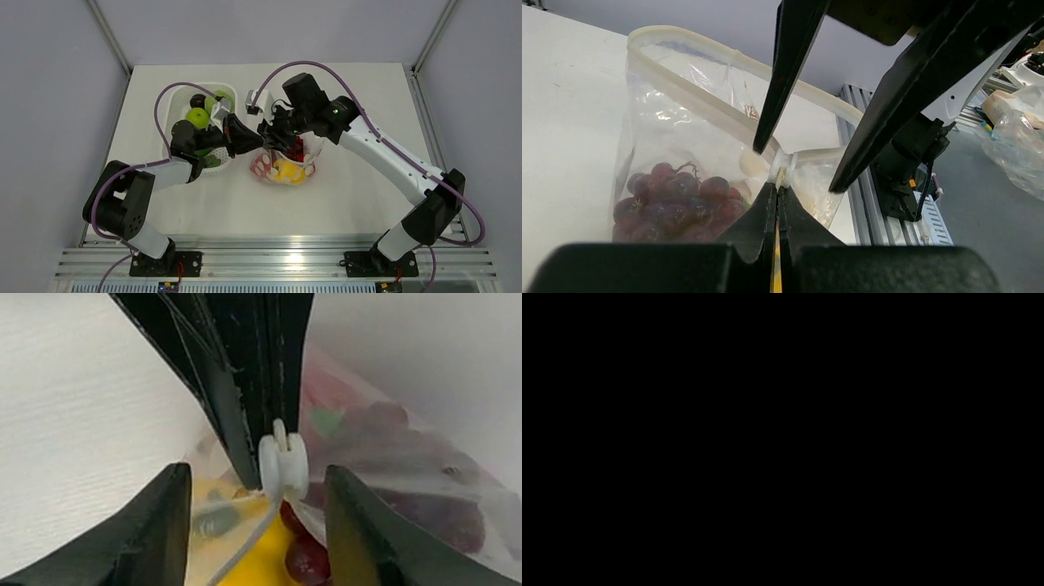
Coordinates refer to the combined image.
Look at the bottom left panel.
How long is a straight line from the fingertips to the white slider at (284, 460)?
8 mm.
